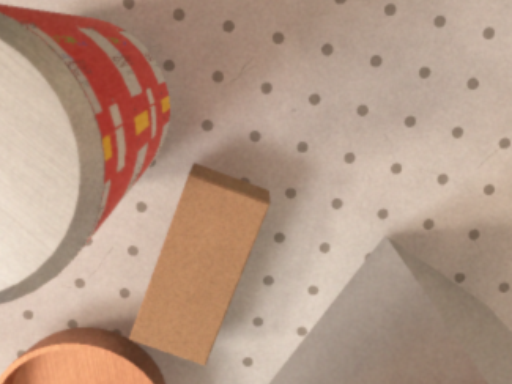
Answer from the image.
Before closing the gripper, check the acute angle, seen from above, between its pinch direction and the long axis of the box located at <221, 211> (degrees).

69°.

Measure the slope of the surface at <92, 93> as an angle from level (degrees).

89°.

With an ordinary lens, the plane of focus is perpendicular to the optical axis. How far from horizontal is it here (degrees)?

13°.

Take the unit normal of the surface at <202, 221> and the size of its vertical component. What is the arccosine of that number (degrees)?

0°.

